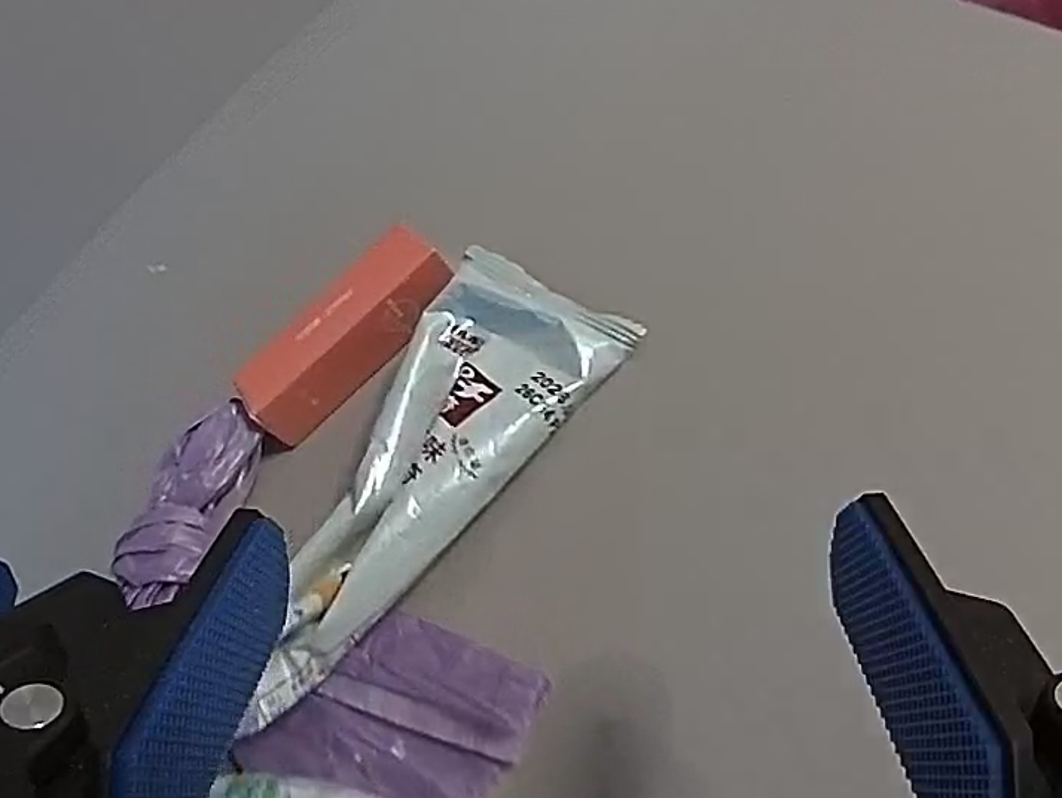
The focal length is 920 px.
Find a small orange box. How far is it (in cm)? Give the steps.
Pixel: (360, 320)
Edges: (255, 420), (436, 250)
Size in pixels = sqrt((436 - 255)^2 + (420 - 250)^2) = 248 px
Actual size ≈ 6.5 cm
Depth = focal length * actual size / size in pixels = 920 * 6.5 / 248 = 24.1 cm
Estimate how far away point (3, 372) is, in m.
0.33
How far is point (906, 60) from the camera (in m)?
0.24
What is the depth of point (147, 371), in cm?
28.5
